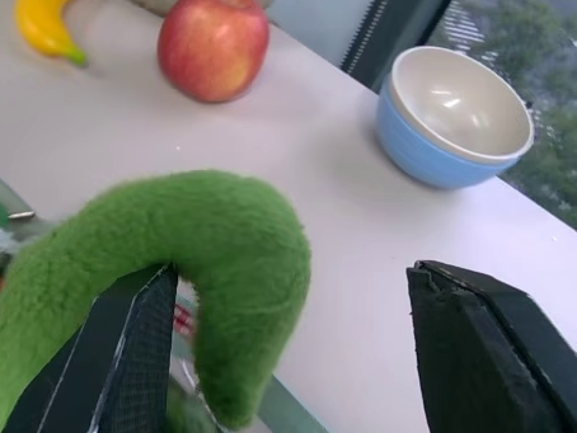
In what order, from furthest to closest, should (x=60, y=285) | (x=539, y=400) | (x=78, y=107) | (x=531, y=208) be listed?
(x=531, y=208), (x=78, y=107), (x=60, y=285), (x=539, y=400)

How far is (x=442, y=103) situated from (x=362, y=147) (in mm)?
84

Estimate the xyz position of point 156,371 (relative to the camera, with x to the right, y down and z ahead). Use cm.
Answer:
(-2.3, 2.7, 8.5)

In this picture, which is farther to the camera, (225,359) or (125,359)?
(225,359)

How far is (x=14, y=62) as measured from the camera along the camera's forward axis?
0.347 meters

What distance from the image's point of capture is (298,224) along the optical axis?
104 millimetres

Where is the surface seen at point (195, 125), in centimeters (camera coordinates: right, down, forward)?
(-6.9, -6.8, 36.8)

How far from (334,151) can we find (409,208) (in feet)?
0.241

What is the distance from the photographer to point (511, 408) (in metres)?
0.064

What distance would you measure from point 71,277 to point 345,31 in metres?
0.594

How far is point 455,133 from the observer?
17.20 inches

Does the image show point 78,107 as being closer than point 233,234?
No

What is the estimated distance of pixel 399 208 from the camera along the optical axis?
38.9 centimetres

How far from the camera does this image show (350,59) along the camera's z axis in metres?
0.630

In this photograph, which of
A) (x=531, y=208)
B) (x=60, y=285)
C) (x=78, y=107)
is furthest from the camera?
(x=531, y=208)

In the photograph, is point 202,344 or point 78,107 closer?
point 202,344

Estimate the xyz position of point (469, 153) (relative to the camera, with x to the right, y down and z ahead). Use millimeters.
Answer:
(131, -46, 376)

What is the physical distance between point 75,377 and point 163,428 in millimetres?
34

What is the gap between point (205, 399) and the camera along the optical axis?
112mm

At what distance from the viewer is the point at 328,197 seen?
36.8 cm

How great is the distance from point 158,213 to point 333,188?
0.290 meters

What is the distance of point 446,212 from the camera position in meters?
0.405

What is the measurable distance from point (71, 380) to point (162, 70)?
0.352 m
